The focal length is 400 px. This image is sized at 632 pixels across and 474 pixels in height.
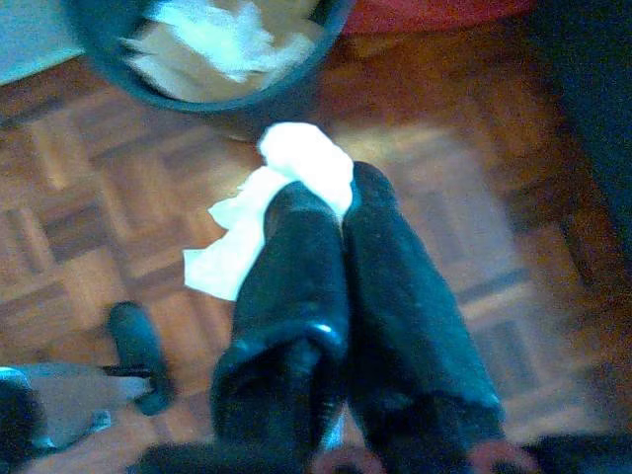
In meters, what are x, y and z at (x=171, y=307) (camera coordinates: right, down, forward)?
(-0.237, 0.129, 0.661)

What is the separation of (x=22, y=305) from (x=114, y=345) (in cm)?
17.4

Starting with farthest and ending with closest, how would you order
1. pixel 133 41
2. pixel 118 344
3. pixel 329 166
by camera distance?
pixel 118 344 > pixel 133 41 > pixel 329 166

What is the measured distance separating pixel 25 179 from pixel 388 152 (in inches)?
24.32

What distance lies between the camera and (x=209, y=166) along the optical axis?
2.174ft

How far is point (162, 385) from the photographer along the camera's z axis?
64.6 cm

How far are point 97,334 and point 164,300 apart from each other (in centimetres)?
12.8

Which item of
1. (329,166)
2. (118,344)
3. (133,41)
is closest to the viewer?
(329,166)

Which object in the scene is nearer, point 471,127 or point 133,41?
point 133,41

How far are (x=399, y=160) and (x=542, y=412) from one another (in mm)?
488

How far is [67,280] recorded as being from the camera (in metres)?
0.67

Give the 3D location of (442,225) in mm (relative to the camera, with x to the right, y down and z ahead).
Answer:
(216, -7, 668)

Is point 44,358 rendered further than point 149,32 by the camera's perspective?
Yes

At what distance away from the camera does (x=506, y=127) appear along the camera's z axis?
0.67 m

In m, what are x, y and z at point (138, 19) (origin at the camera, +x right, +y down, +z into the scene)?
(-0.230, -0.276, 0.522)

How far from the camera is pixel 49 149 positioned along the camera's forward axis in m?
0.67

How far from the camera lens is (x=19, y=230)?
678mm

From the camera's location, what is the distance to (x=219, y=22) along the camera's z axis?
529 mm

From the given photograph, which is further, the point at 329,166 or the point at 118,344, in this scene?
the point at 118,344

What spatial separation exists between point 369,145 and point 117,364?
1.837ft

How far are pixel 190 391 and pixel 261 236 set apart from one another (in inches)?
25.98

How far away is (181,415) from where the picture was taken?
657mm

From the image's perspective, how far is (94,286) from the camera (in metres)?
0.67
